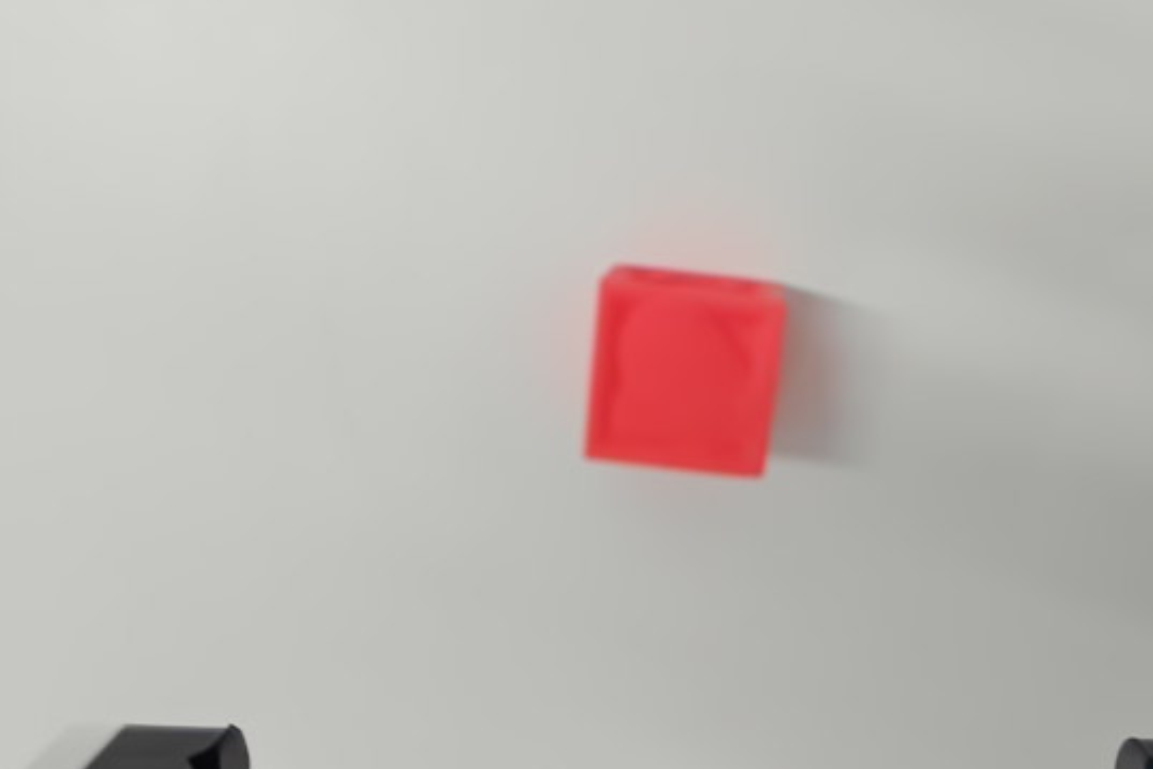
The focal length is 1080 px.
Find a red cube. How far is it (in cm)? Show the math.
Position in the image: (690, 344)
Edges: (595, 360), (777, 381)
Size in the image = √((777 − 595)² + (381 − 360)²) = 183 px
True size ≈ 5.3 cm
Depth = focal length × true size ÷ size in the image = 1080 × 5.3 ÷ 183 = 31.3 cm
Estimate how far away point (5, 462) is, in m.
0.372
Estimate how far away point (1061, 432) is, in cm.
37.0
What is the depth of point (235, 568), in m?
0.382
